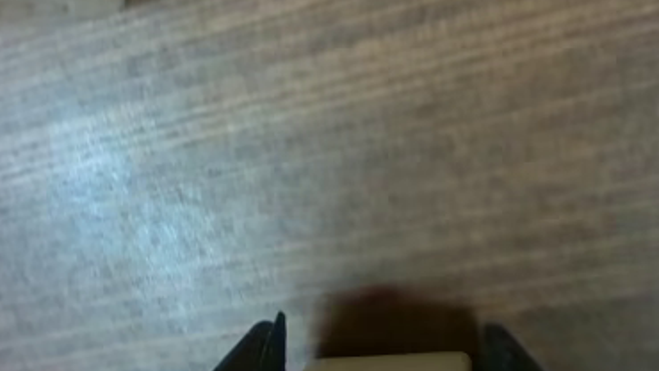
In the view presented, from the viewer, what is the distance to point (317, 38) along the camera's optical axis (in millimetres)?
101

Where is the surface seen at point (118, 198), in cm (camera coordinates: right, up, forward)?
(-4.0, -0.2, 11.5)

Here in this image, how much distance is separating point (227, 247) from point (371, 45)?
0.148 feet

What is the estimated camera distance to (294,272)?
106mm

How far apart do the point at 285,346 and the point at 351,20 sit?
5.9cm

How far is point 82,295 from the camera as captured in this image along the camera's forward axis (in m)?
0.119

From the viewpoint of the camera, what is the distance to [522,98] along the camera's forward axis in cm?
9.3

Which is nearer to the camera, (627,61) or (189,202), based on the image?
(627,61)

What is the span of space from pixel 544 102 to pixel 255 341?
58 millimetres

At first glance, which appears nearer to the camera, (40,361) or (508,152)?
(508,152)

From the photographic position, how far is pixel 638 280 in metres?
0.090

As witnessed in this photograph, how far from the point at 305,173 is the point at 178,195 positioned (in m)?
0.025

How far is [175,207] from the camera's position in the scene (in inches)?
4.39

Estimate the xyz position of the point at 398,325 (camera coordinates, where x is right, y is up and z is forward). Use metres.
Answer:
(0.012, -0.024, 0.102)

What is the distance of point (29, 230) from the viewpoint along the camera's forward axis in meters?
0.121

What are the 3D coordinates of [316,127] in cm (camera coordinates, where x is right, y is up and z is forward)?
(-0.2, 1.0, 10.3)

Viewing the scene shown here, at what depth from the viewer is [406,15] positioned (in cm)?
9.6

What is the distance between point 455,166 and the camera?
97 millimetres

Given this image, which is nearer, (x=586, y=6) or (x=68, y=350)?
(x=586, y=6)

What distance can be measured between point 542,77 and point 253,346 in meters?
0.061

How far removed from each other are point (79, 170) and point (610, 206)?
9.7 cm
